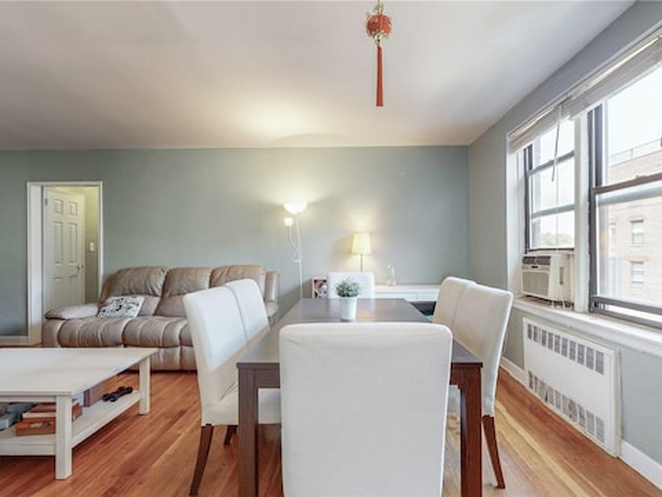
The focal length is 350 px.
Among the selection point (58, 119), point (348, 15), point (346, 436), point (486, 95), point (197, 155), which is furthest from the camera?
point (197, 155)

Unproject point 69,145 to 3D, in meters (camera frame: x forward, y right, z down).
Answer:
(4.15, -3.05, -1.20)

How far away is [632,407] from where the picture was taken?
5.56ft

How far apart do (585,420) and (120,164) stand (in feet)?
16.6

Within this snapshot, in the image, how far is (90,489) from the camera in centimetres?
169

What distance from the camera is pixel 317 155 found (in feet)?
13.6

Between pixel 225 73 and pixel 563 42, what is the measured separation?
2174mm

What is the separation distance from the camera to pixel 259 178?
420 cm

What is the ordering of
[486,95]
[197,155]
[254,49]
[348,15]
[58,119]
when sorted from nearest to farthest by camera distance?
[348,15]
[254,49]
[486,95]
[58,119]
[197,155]

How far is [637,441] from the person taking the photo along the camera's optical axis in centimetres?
167

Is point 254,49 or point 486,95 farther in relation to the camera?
point 486,95

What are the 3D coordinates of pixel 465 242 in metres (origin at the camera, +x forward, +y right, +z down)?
(4.10, 1.62, -0.08)

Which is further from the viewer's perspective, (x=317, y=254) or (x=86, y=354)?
(x=317, y=254)

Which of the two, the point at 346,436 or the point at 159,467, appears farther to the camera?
the point at 159,467

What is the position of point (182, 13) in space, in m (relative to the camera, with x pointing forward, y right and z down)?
(1.83, -0.77, -1.23)

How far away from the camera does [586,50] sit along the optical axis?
2057 mm

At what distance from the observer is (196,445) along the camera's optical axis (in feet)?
6.76

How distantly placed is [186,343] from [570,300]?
315cm

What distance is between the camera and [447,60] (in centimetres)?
223

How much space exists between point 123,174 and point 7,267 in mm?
1783

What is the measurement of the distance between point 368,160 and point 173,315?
9.17 feet

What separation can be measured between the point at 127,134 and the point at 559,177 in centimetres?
413

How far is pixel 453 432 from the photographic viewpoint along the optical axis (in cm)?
212
